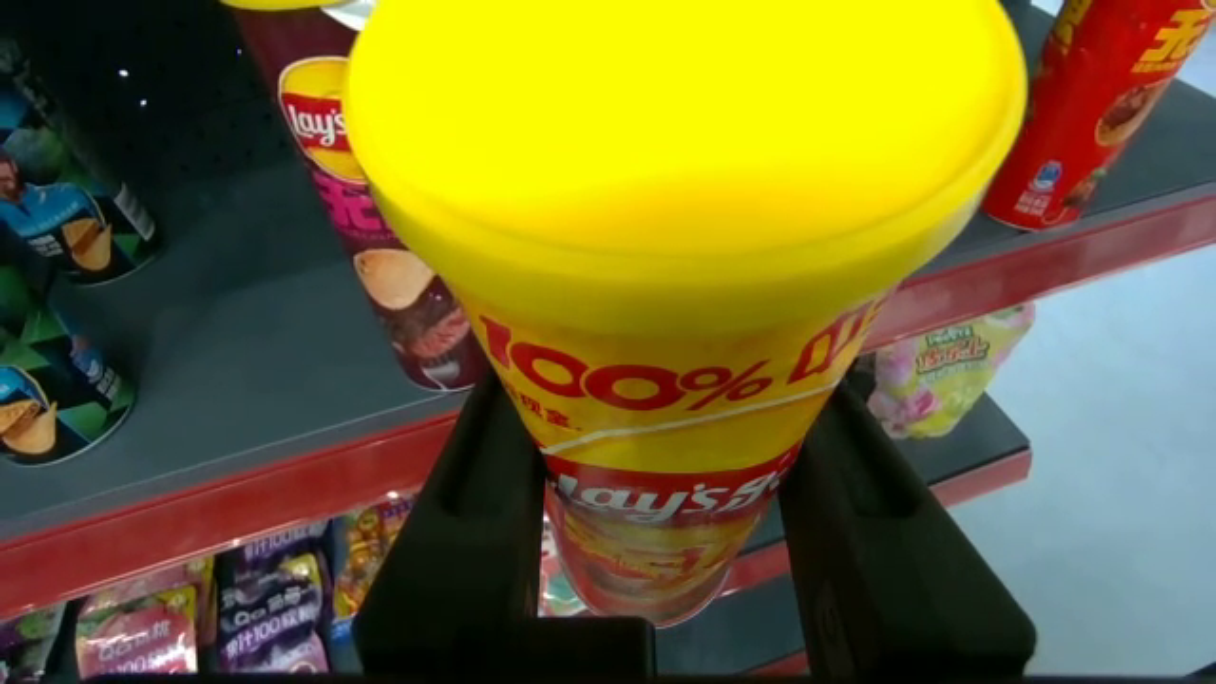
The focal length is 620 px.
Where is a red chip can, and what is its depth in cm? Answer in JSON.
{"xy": [1121, 46], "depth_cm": 32.0}
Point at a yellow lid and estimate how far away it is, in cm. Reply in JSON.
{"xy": [762, 135], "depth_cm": 5.0}
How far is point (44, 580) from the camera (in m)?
0.308
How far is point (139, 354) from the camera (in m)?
0.370
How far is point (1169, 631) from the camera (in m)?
1.142
